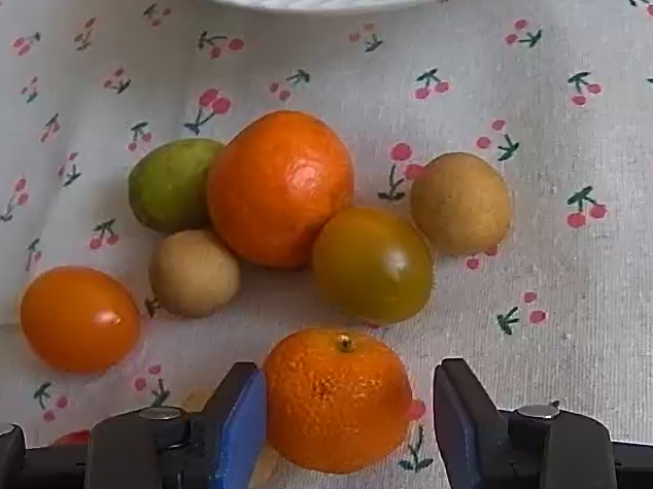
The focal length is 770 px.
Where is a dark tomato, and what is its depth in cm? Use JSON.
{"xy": [372, 263], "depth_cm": 19.1}
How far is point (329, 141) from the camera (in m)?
0.209
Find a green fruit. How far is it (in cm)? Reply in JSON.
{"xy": [170, 185], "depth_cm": 22.6}
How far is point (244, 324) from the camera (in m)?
0.216
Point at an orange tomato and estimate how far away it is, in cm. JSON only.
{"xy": [79, 315], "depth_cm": 20.8}
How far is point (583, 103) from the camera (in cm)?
21.8
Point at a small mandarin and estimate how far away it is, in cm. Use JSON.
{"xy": [339, 396], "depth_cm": 16.7}
